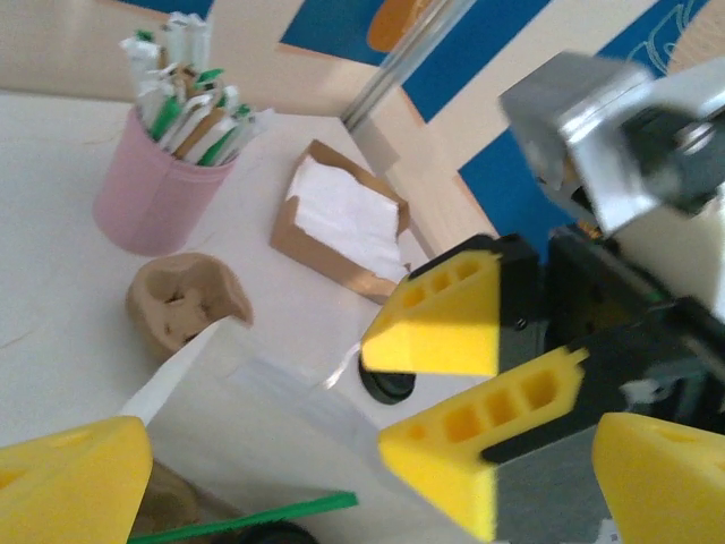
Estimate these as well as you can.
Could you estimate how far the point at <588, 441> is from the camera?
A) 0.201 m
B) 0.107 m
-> B
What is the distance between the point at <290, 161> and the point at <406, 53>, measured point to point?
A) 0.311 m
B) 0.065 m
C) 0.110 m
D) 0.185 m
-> A
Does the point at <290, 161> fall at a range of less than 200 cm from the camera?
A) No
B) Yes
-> B
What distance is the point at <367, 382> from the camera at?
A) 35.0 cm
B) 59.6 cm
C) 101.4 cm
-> B
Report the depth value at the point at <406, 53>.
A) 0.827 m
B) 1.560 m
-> A
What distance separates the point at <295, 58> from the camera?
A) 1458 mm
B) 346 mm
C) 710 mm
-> C
